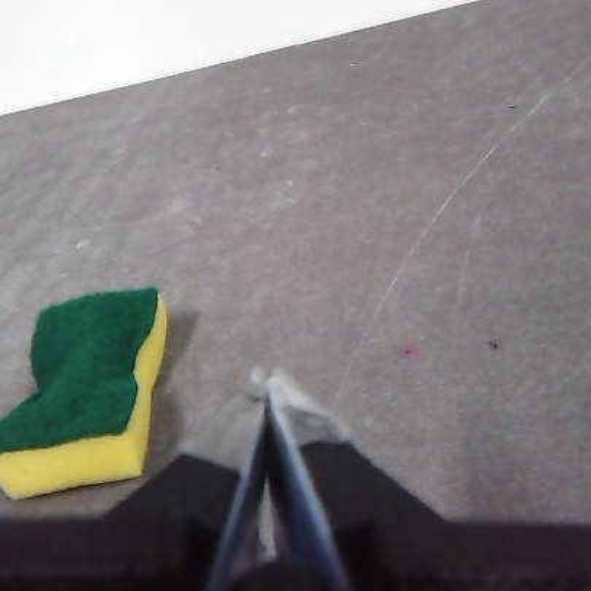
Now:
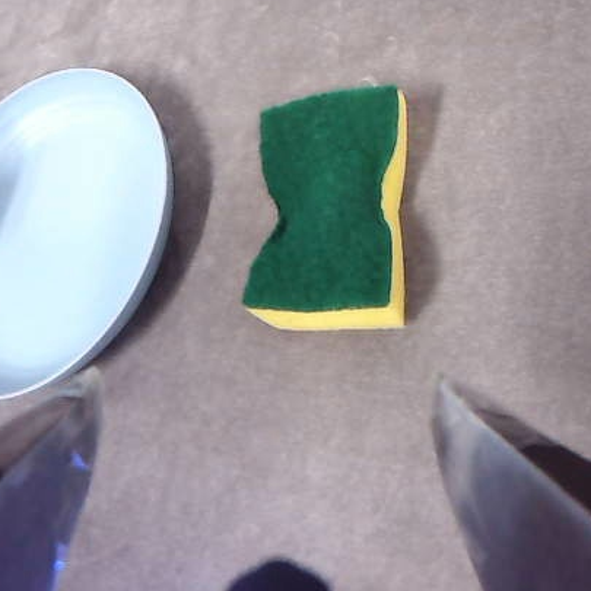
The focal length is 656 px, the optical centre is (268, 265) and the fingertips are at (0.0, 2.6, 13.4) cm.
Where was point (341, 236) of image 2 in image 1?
[91, 381]
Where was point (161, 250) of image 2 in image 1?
out of view
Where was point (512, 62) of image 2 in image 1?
[250, 295]
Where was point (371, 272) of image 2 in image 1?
[113, 404]
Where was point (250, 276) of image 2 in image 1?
out of view
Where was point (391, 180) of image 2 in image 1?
[146, 357]
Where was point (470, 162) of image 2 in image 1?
[214, 356]
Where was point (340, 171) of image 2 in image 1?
[100, 340]
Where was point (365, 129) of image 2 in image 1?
[128, 314]
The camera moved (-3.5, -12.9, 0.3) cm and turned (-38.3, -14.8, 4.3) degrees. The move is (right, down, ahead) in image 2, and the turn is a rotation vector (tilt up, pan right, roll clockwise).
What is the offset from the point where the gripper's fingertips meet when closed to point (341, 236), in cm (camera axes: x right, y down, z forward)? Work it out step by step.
Match in image 1: (91, 381)
Lens distortion: small
Without the rotation = (91, 381) rotated by (38.3, 14.8, -4.3) degrees = (253, -78)
Shift in y = -78 - 236 = -314 px
Pixels from centre = -78 - 265 = -343 px
Depth = (focal length × move down - pixels from centre × move ahead) / shift = (656 × (-12.9) - (-343) × 0.3) / (-314) = (-8462.4 - (-102.9)) / (-314) = -8359.5 / (-314) = 26.6 cm
Right of the camera = (x - centre x) × depth / focal length = (341 - 268) × 26.6 / 656 = 3.0 cm
Down from the camera = (y - centre y) × depth / focal length = (236 - 265) × 26.6 / 656 = -1.2 cm
Offset = (right, down, depth) - fingertips = (3.0, -1.2, 26.6) - (0.0, 2.6, 13.4) = (3.0, -3.8, 13.2) cm
Between the fingers? no
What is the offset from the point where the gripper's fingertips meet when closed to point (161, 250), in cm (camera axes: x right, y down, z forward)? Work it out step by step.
Match in image 1: out of view, so can't triangulate
Estimated depth ≈ 33.9 cm
Right of the camera = (x - centre x) × depth / focal length = (161 - 268) × 33.9 / 656 = -5.5 cm
Down from the camera = (y - centre y) × depth / focal length = (250 - 265) × 33.9 / 656 = -0.8 cm
Offset = (right, down, depth) - fingertips = (-5.5, -0.8, 33.9) - (0.0, 2.6, 13.4) = (-5.5, -3.4, 20.5) cm
Between the fingers? no
